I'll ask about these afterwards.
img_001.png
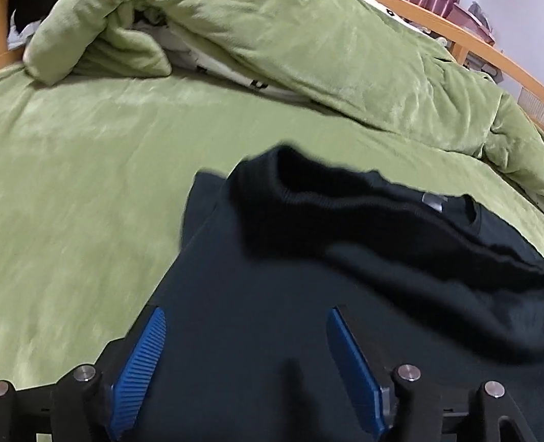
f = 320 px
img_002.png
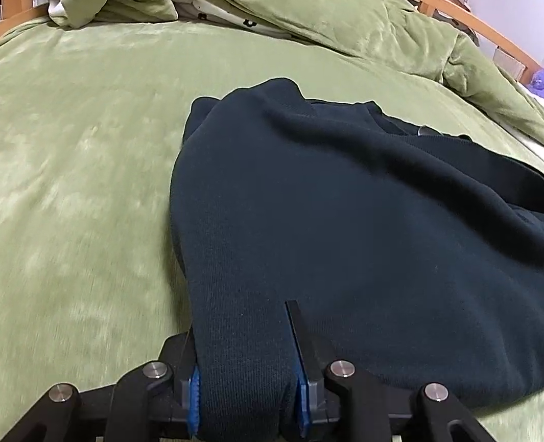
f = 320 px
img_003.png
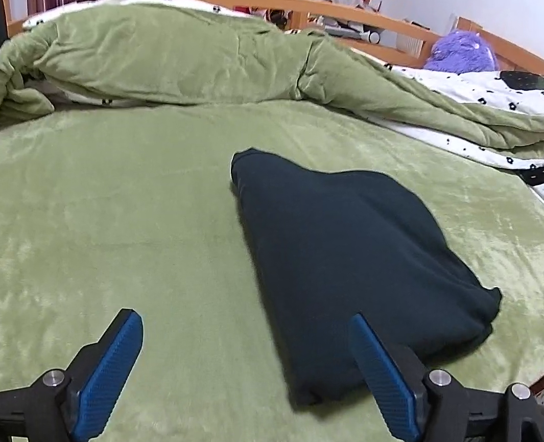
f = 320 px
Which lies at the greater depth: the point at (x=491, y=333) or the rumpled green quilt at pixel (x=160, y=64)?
The rumpled green quilt at pixel (x=160, y=64), I'd say.
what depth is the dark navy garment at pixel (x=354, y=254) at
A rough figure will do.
Roughly 0.30 m from the viewpoint.
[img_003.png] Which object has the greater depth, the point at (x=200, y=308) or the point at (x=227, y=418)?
The point at (x=200, y=308) sits farther back.
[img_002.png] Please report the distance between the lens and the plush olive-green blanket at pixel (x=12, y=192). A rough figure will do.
I'd say 0.17 m.
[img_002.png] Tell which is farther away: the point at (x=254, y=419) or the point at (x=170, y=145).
the point at (x=170, y=145)
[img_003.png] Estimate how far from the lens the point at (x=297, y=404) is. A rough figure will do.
The depth is 0.25 m.
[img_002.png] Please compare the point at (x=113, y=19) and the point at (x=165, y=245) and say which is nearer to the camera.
The point at (x=165, y=245) is the nearer one.
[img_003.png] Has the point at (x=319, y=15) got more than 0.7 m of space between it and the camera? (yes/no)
yes
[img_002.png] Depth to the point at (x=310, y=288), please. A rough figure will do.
It's about 0.14 m away.
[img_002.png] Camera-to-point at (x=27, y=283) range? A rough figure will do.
Somewhere near 0.13 m.
